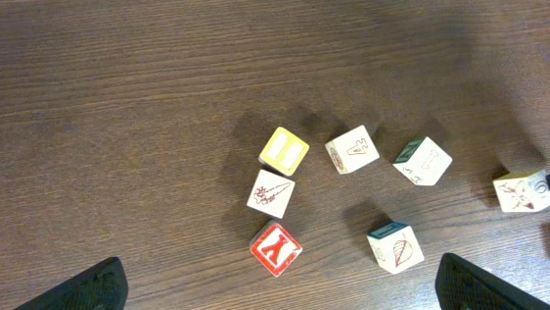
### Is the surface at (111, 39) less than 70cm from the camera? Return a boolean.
true

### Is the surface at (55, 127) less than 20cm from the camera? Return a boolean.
false

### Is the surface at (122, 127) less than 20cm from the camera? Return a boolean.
false

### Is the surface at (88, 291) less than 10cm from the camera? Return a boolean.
true

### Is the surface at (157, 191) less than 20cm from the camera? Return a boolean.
false

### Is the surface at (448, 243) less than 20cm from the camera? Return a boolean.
false

